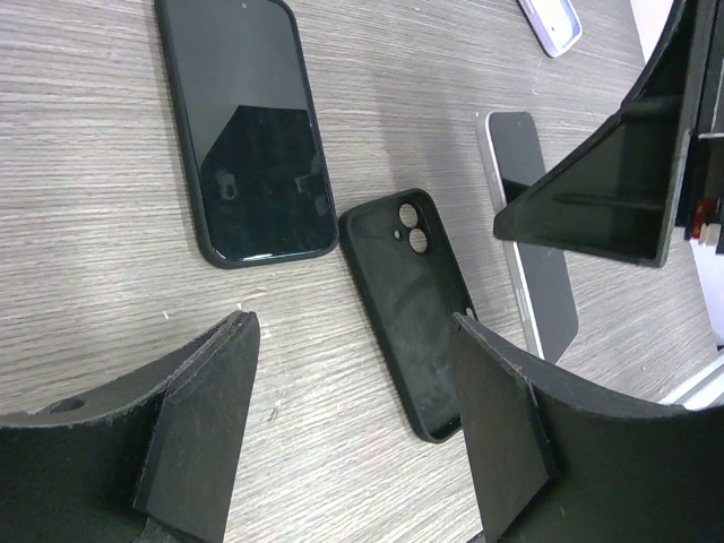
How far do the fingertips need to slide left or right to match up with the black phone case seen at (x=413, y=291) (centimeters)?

3.6 cm right

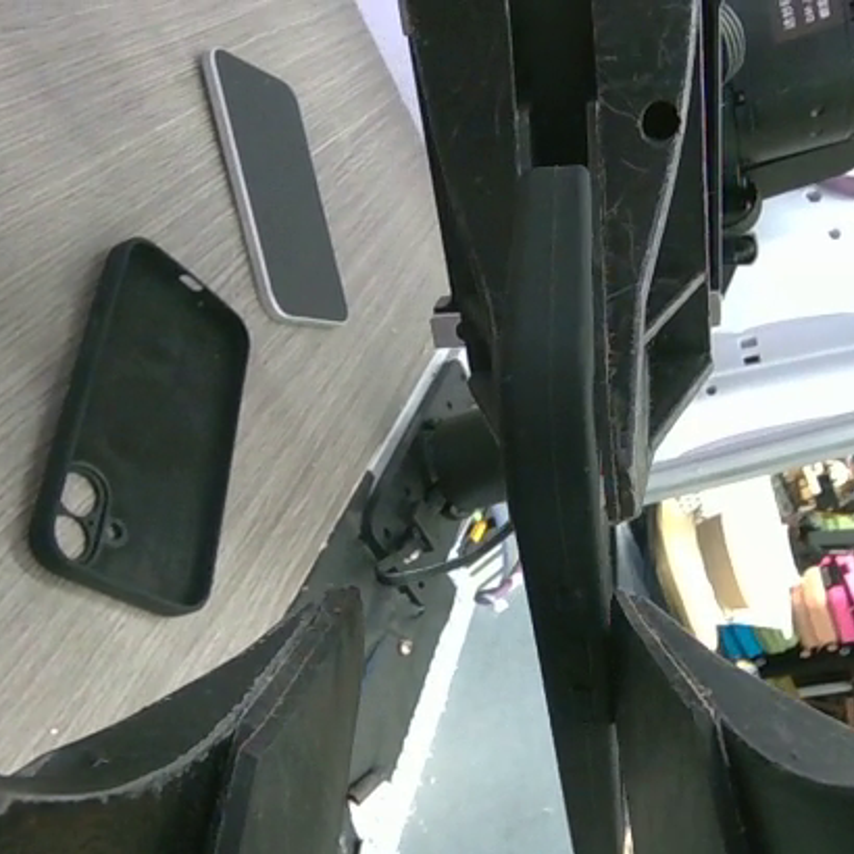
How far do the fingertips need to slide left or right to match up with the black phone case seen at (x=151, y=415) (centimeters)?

13.8 cm left

